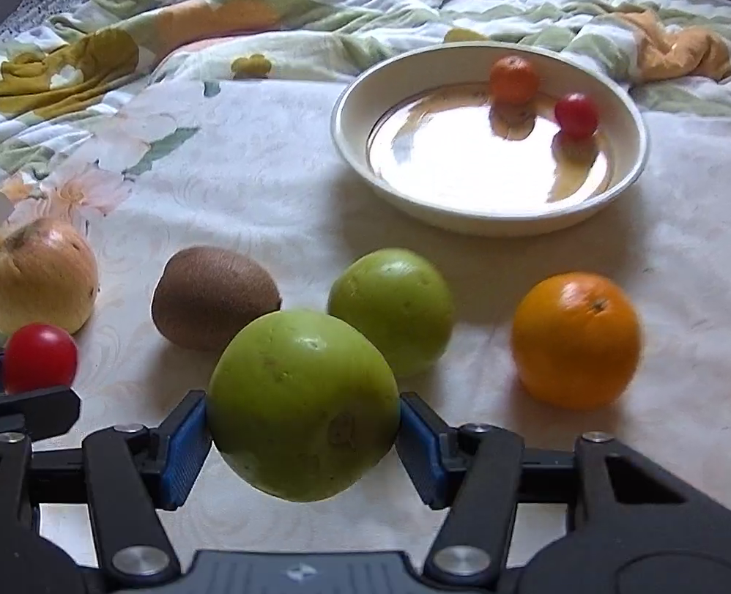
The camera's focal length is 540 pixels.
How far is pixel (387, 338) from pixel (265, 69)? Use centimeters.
Looks like 66.9 centimeters.

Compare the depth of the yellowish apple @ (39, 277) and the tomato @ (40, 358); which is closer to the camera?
It looks like the tomato is nearer.

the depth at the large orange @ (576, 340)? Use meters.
About 0.197 meters from the camera.

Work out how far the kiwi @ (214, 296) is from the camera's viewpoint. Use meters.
Maybe 0.238 meters.

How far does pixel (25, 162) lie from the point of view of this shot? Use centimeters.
75.0 centimeters, roughly.

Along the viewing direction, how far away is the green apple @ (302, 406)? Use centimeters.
About 11.3 centimeters.

